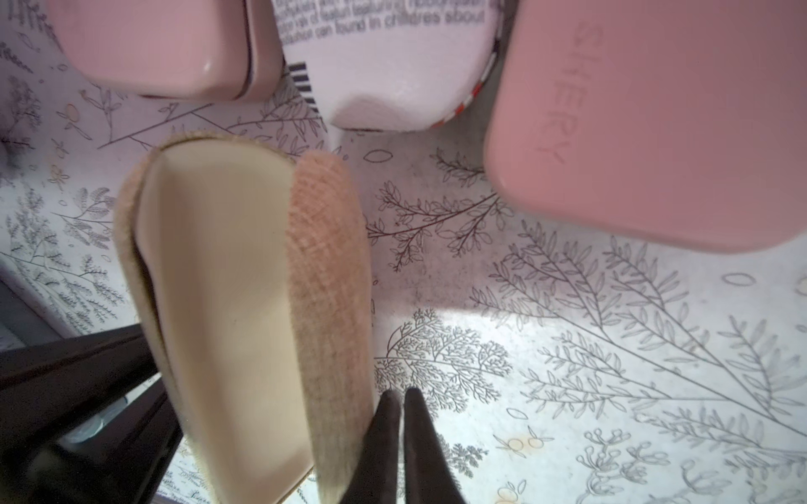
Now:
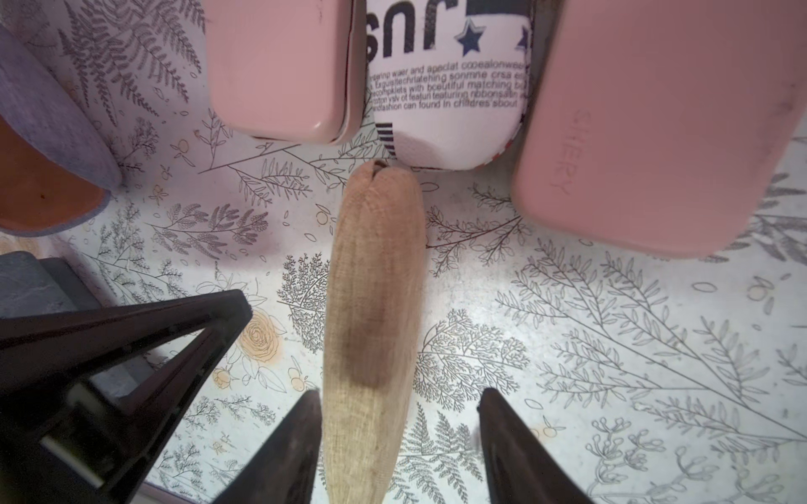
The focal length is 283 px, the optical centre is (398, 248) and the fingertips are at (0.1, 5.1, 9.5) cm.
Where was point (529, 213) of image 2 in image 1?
[508, 194]
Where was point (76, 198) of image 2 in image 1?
out of view
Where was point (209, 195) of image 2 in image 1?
[116, 177]
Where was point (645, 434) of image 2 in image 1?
[647, 447]
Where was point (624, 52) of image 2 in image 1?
out of view
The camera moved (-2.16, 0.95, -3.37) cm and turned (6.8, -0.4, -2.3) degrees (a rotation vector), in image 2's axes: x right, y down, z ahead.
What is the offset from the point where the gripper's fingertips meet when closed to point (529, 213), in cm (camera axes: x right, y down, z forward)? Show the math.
In image 1: (508, 194)
Lens distortion: small
Corrected for the turn = (508, 194) rotated by (-6.8, 0.4, 2.3) degrees = (510, 233)
Disparity in y = 233 − 213 = 20 px
Pixels from centre = 233 − 248 = -15 px
Depth = (focal length × move down − pixels from centre × move ahead) / disparity = (283 × 0.95 − (-15) × (-3.37)) / 20 = (268.85 − 50.55) / 20 = 218.3 / 20 = 10.9 cm
Right of the camera = (x − centre x) × depth / focal length = (529 − 398) × 10.9 / 283 = 5.0 cm
Down from the camera = (y − centre y) × depth / focal length = (213 − 248) × 10.9 / 283 = -1.3 cm
From the fingertips = (right, down, depth) − fingertips = (5.0, -1.3, 10.9) − (0.1, 5.1, 9.5) = (4.9, -6.4, 1.4) cm
Is that point where the fingertips would close? no
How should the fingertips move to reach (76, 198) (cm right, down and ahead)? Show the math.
In image 1: out of view, so can't triangulate
Depth ≈ 18.8 cm
Right of the camera ≈ -21.5 cm
Down from the camera ≈ -3.1 cm
From the fingertips = (right, down, depth) − fingertips = (-21.5, -3.1, 18.8) − (0.1, 5.1, 9.5) = (-21.6, -8.2, 9.3) cm
Is that point where the fingertips would close? no
